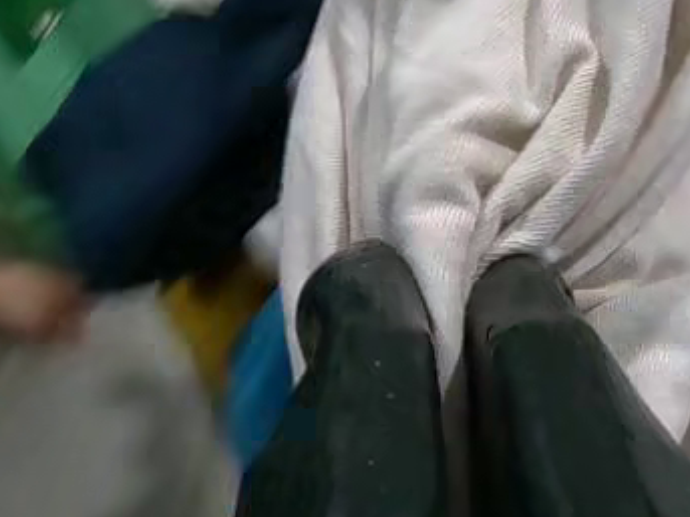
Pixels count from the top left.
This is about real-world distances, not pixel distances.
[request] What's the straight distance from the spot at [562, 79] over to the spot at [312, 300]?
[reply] Approximately 4.3 cm
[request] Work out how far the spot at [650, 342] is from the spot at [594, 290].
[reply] Approximately 0.9 cm
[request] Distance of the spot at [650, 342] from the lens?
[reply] Approximately 9.6 cm
